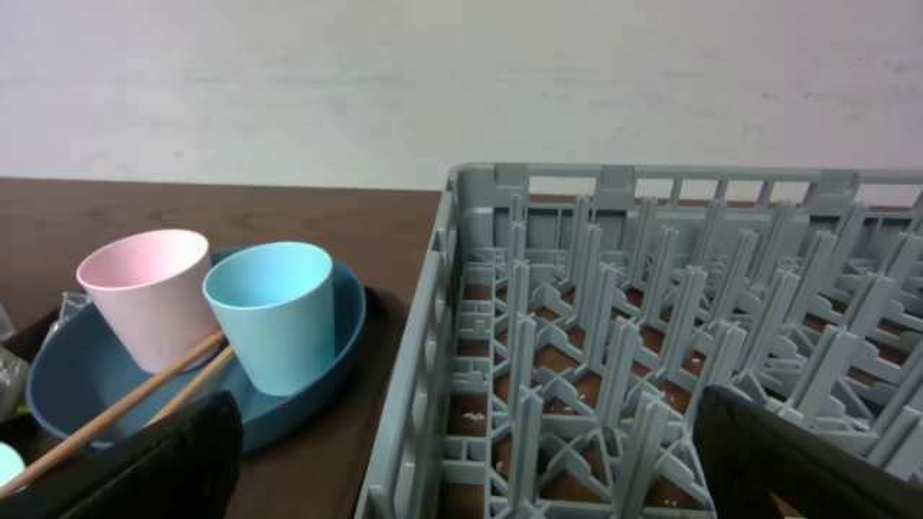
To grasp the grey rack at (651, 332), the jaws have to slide right.
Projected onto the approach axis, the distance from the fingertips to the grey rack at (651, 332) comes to 8.9 inches.
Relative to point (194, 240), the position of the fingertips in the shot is lower.
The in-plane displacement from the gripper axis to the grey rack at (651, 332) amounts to 5.7 inches to the right and 5.0 inches down.
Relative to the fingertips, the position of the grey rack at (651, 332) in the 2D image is higher.
